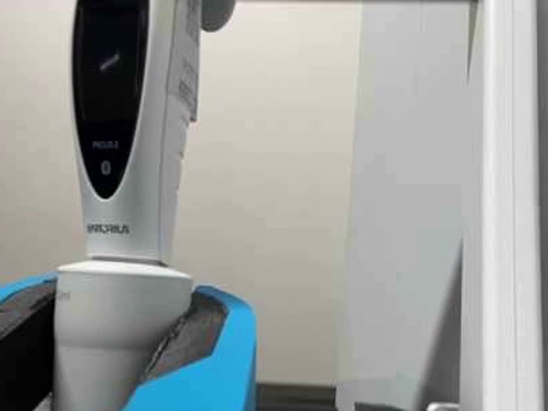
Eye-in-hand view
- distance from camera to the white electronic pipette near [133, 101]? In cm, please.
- 12.0 cm or so.
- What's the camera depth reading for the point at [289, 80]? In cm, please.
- I'd estimate 94.5 cm.
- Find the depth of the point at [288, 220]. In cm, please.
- 95.0 cm, roughly.
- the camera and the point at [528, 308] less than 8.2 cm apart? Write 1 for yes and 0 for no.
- 0
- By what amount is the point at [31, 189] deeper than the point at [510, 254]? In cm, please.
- 78.7 cm behind.
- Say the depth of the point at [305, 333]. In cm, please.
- 93.6 cm.
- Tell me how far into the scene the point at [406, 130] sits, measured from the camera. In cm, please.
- That's 42.7 cm.
